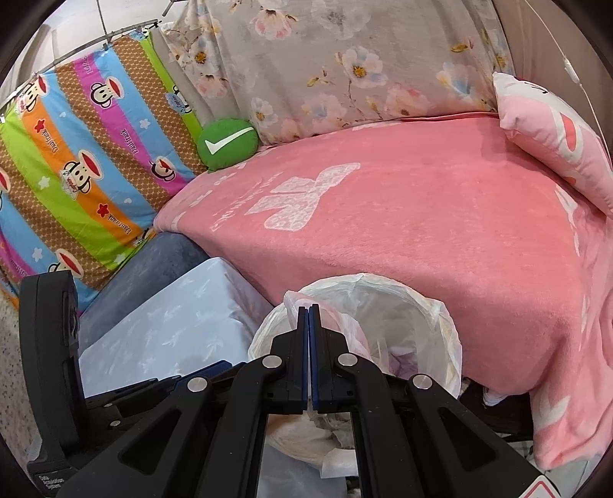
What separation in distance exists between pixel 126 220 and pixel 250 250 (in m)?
0.876

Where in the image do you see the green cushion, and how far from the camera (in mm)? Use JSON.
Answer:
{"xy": [226, 142], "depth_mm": 1123}

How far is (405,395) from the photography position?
2.60 inches

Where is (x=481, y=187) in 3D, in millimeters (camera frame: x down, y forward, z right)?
(-118, 311, 295)

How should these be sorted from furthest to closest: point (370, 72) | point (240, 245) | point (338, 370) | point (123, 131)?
point (123, 131) → point (370, 72) → point (240, 245) → point (338, 370)

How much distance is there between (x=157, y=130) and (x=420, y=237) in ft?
4.223

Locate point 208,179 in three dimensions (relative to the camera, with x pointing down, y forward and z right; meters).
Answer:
(-0.402, 1.105, -0.514)

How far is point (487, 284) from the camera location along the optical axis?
21.3 cm

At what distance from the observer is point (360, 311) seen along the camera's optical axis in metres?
0.356

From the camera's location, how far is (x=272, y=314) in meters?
0.323

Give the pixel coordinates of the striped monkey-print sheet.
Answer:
(88, 164)

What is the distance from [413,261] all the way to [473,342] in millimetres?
147

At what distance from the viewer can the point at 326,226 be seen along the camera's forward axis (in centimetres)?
40.4

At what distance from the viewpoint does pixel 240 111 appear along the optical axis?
3.602 ft

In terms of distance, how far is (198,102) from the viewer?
3.365 feet

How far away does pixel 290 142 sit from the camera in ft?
3.698

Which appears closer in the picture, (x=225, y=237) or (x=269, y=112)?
(x=225, y=237)

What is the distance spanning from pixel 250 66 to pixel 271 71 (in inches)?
4.85

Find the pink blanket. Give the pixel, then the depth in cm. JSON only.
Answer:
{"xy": [383, 229], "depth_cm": 34.3}

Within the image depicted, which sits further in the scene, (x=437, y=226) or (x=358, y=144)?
(x=358, y=144)
